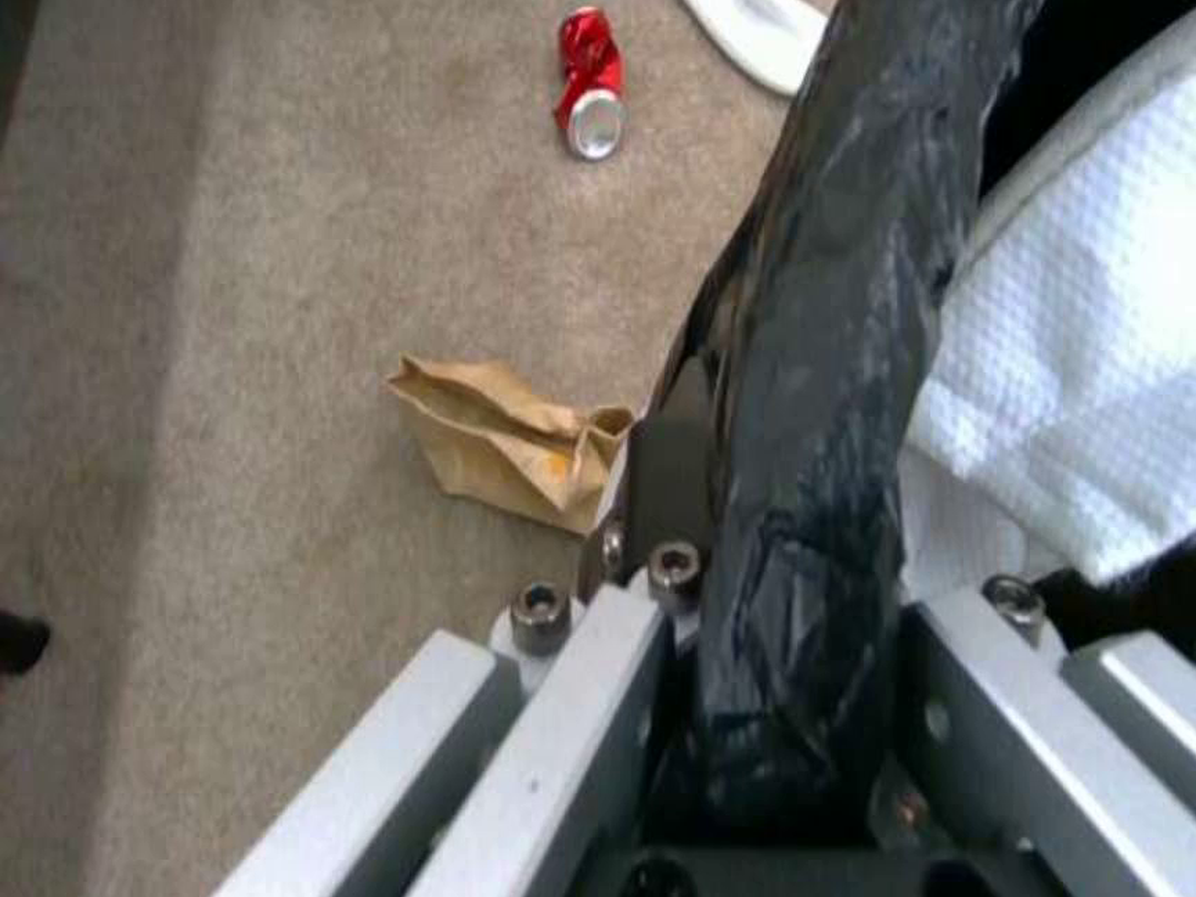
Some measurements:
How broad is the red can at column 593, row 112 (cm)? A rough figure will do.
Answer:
It measures about 5cm.
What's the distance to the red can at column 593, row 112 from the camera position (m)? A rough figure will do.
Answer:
Roughly 0.62m from the viewpoint.
